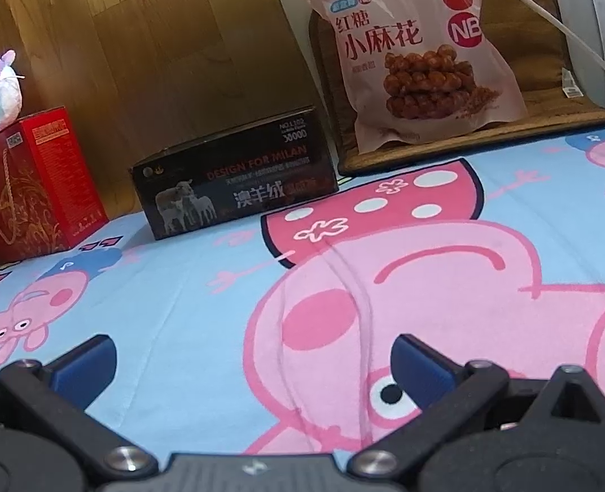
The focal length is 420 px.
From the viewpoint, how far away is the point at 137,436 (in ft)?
0.57

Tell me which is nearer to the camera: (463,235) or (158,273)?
(463,235)

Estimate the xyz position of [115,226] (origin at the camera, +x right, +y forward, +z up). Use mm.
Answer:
(-259, 541, 28)

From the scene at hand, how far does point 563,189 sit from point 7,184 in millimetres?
641

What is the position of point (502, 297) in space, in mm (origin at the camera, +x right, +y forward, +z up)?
(101, 191, -26)

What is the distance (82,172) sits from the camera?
0.55 metres

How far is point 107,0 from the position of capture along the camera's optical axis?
0.48 meters

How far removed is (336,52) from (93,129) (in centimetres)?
37.7

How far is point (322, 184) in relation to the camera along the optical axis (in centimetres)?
40.0

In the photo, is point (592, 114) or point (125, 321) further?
point (592, 114)

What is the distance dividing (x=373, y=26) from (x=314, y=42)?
10.8 cm

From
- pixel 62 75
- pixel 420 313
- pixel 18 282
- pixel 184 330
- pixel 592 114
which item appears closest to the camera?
pixel 420 313

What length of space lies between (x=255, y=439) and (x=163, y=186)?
12.07 inches

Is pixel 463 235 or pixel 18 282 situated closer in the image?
pixel 463 235

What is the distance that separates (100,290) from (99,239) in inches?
7.60

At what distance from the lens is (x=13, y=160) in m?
0.47

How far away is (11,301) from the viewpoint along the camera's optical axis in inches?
14.99

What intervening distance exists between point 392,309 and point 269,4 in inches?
17.21

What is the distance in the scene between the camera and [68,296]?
350mm

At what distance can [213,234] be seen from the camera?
1.273ft

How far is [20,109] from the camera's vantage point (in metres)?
0.52

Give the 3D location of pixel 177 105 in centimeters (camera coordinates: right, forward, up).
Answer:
(-17.3, 54.5, 19.9)

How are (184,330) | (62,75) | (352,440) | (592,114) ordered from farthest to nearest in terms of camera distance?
(62,75)
(592,114)
(184,330)
(352,440)
